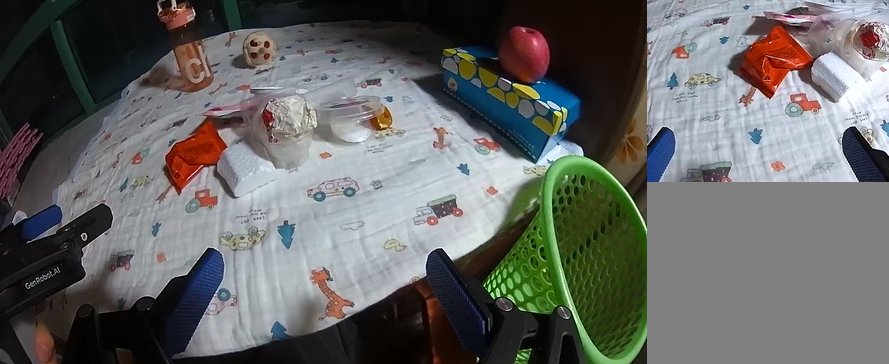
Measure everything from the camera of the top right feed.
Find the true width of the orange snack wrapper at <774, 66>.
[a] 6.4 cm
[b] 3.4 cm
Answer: [a]
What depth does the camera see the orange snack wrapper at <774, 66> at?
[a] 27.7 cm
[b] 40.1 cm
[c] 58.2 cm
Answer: [a]
